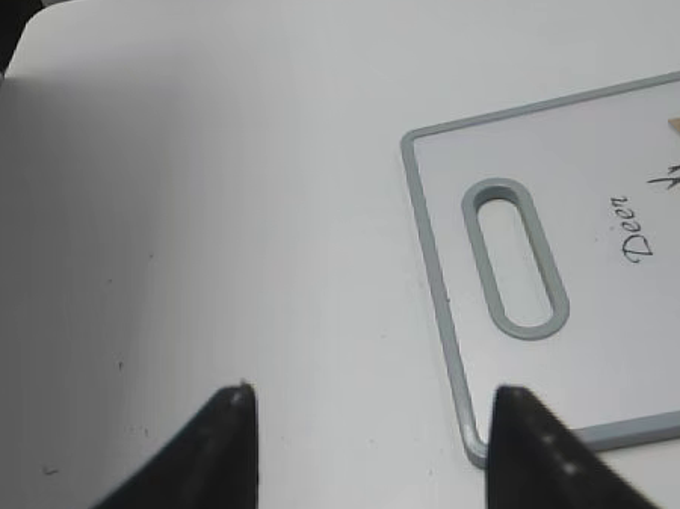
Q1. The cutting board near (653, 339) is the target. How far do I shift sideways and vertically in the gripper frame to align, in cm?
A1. 14 cm right, then 9 cm down

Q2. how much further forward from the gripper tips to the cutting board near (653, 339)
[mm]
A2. About 218 mm

